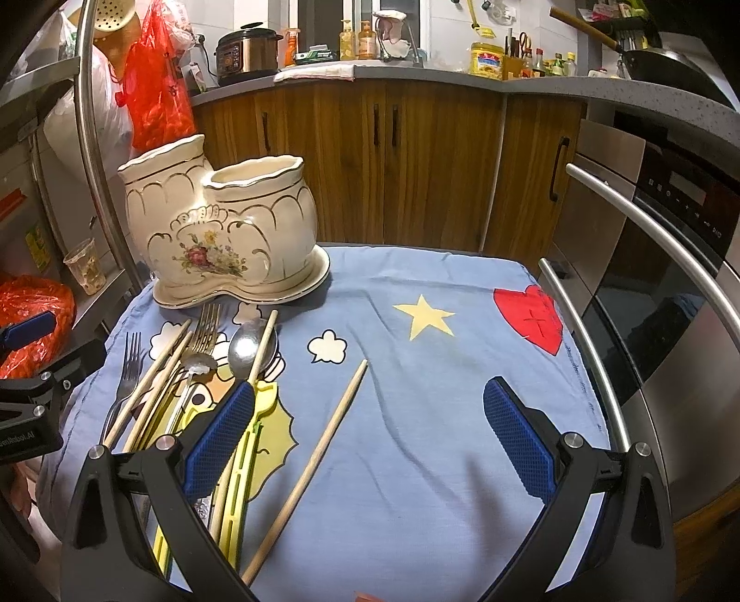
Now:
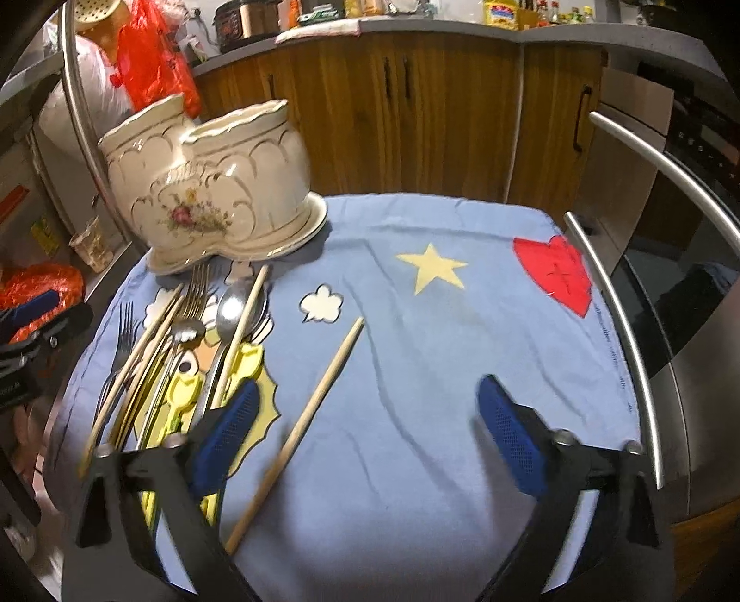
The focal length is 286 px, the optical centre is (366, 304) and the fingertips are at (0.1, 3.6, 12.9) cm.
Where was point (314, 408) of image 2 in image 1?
[329, 437]
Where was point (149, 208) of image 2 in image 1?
[166, 243]
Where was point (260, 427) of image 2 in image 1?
[278, 453]
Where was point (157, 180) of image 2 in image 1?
[177, 218]
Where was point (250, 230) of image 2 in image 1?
[264, 277]
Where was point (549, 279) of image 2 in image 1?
[525, 325]
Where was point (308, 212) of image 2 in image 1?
[314, 262]
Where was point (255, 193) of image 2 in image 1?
[272, 243]
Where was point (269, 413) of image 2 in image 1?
[286, 442]
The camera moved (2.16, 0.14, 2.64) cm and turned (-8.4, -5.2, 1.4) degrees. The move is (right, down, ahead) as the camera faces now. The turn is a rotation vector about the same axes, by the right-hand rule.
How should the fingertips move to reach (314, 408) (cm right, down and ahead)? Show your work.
Same point in image 1: (329, 437)
Lens distortion: small
Corrected for the turn = (329, 437) rotated by (8.4, 5.2, -1.4) degrees = (359, 389)
Disparity in x = 359 - 314 = 45 px
Pixels from centre = 359 - 366 = -7 px
Depth = (focal length * move right - pixels from centre * move ahead) / disparity = (286 * 2.16 - (-7) * 2.64) / 45 = (617.76 - (-18.48)) / 45 = 636.24 / 45 = 14.1 cm
Right of the camera: about -2.7 cm
Down from the camera: about 5.4 cm
From the fingertips = (right, down, depth) - fingertips = (-2.7, 5.4, 14.1) - (0.1, 3.6, 12.9) = (-2.8, 1.8, 1.2) cm
Is that point where the fingertips would close? no
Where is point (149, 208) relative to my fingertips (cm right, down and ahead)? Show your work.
Same point in image 1: (166, 243)
Lens distortion: too large to triangulate
Depth: about 15.7 cm
Right of the camera: about -16.1 cm
Down from the camera: about -7.1 cm
From the fingertips = (right, down, depth) - fingertips = (-16.1, -7.1, 15.7) - (0.1, 3.6, 12.9) = (-16.2, -10.7, 2.8) cm
Is that point where the fingertips would close? no
